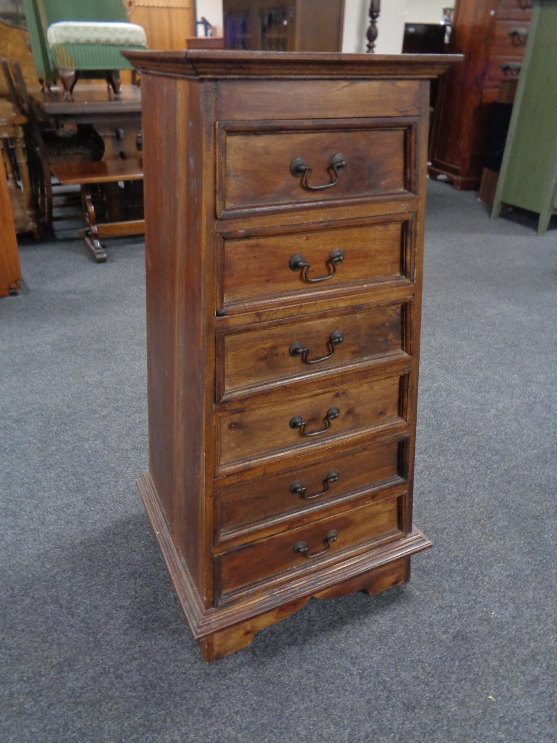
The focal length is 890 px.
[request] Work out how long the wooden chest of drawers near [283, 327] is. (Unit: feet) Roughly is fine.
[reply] 3 ft
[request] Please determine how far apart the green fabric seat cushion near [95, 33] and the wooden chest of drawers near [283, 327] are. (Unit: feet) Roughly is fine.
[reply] 11 ft
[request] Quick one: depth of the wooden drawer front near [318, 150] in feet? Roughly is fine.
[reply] 5 ft
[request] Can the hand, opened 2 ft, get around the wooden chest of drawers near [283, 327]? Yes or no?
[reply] yes
